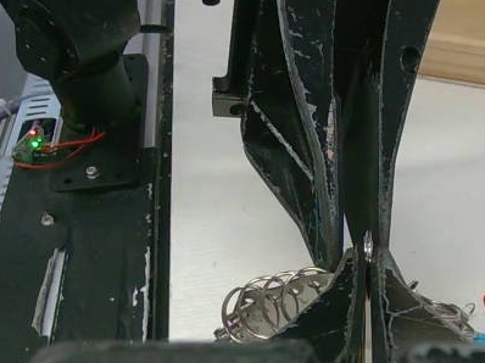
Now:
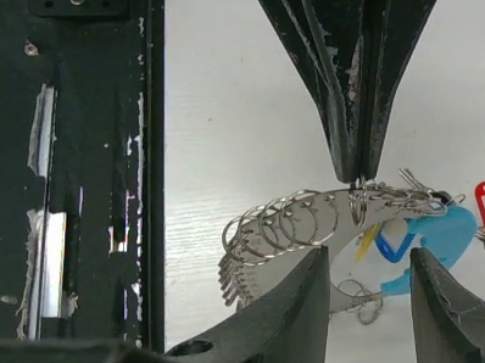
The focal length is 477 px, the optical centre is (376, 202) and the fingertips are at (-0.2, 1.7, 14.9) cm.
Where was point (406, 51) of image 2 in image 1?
[399, 122]
